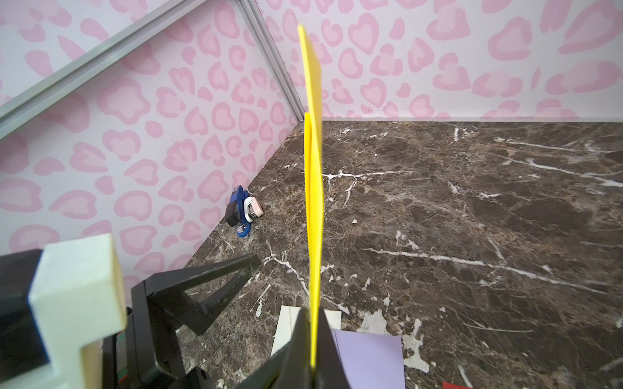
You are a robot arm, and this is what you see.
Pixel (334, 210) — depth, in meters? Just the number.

0.470

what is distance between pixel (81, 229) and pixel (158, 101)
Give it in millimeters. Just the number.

299

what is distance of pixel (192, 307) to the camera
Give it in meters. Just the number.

0.162

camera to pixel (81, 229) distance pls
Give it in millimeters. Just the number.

450

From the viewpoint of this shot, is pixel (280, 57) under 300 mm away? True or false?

False

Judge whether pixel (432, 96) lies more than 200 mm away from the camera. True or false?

True

